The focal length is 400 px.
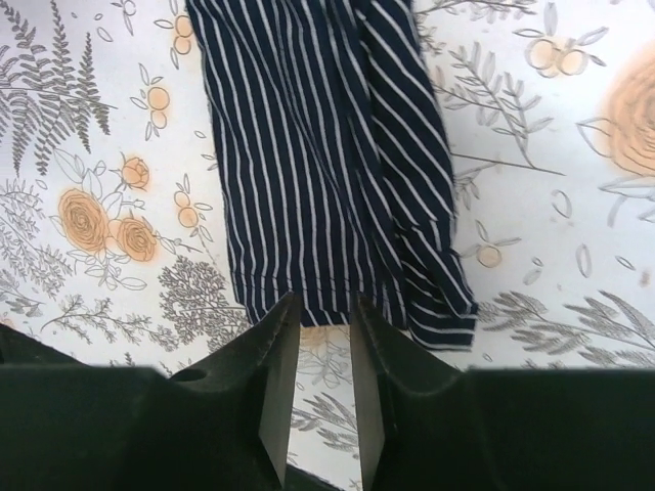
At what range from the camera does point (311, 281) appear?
18.5 cm

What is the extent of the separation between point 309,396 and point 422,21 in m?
0.190

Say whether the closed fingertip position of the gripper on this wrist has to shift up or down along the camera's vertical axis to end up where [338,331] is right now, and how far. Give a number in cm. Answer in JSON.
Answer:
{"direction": "down", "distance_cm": 2.3}

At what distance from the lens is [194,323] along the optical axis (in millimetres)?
239

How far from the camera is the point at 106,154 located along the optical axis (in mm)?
221

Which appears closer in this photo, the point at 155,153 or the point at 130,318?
the point at 155,153

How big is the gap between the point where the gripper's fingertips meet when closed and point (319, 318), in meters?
0.042

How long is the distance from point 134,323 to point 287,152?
163mm

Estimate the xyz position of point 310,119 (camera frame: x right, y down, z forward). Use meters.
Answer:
(-0.007, -0.052, 0.159)

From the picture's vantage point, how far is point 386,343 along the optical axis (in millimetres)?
95

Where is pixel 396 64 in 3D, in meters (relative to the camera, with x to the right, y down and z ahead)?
(0.025, -0.067, 0.144)

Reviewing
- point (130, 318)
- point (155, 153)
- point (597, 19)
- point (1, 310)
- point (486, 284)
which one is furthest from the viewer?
point (1, 310)

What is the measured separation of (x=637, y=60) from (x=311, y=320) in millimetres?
158

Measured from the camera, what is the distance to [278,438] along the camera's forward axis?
9.1cm

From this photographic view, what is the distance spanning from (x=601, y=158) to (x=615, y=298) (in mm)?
56

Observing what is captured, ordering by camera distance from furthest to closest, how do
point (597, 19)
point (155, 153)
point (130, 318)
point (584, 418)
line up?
point (130, 318) > point (155, 153) > point (597, 19) > point (584, 418)

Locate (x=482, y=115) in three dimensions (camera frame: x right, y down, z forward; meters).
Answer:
(0.059, -0.051, 0.152)

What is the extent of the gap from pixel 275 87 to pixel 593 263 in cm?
14.5

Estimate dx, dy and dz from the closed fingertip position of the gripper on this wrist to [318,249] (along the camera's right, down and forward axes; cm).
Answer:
(-0.3, -2.0, 3.0)

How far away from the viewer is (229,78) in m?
0.175

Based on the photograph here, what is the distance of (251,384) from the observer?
67 millimetres

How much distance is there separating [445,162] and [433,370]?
0.315ft

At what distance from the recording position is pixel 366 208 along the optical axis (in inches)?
6.28

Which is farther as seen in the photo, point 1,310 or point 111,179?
point 1,310

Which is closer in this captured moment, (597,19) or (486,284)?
(597,19)

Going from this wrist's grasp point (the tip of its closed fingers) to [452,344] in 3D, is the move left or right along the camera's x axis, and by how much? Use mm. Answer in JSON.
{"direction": "right", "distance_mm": 53}

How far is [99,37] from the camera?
0.653 ft
